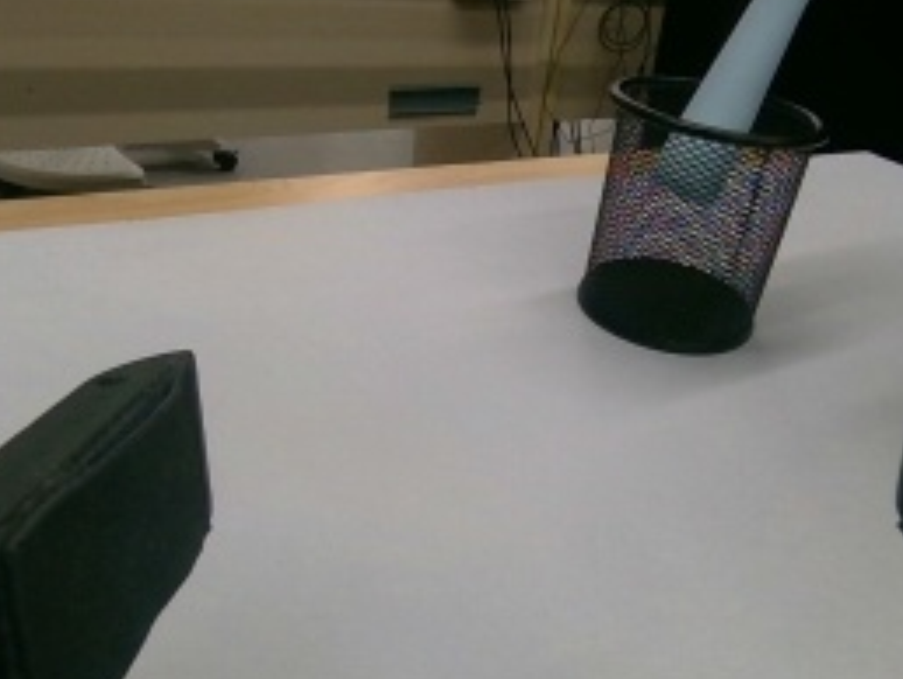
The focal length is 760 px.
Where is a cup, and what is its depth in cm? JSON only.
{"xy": [698, 183], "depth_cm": 29.3}
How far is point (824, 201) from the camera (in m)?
0.534
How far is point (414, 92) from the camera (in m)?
1.576
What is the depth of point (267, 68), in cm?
141.1
